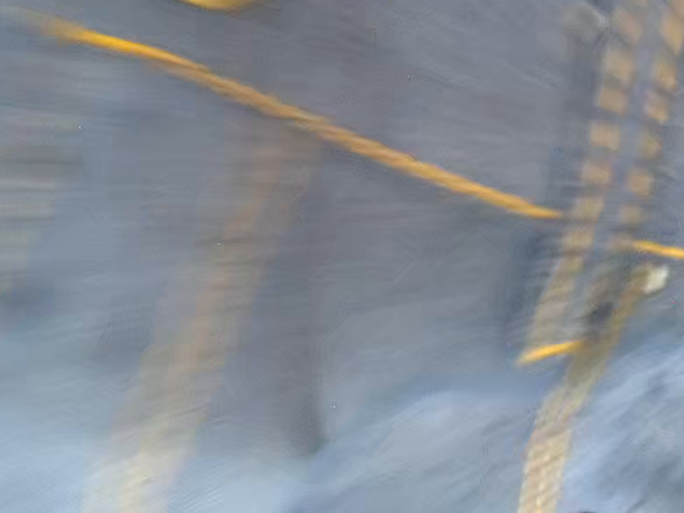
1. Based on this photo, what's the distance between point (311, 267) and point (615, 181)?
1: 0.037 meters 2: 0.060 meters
2: 0.060 meters
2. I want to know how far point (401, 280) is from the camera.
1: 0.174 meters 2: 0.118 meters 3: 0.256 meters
2: 0.118 meters
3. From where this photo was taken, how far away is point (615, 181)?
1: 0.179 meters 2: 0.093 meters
2: 0.093 meters
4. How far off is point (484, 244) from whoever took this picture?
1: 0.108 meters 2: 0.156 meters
1: 0.108 meters
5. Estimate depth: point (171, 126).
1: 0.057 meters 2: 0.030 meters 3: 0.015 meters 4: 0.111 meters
4: 0.111 meters
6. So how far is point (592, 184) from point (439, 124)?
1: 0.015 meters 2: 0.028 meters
2: 0.028 meters
